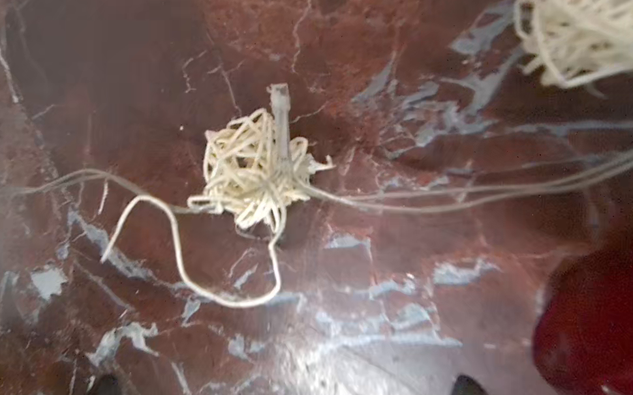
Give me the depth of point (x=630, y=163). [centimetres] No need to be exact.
Along the camera's viewing axis, point (x=630, y=163) is 12 cm out.
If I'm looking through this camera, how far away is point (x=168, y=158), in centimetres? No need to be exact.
Point (x=168, y=158) appears at a camera distance of 17 cm.
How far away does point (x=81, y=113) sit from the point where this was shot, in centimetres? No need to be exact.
Relative to the camera, point (x=81, y=113) sits at a depth of 17 cm.
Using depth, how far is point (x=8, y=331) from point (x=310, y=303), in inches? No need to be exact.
A straight line from point (x=8, y=331) to point (x=310, y=303) would be 6 in long.
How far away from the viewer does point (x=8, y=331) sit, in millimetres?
Point (x=8, y=331) has a depth from the camera of 212 mm.
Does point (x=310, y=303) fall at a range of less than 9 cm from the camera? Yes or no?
no
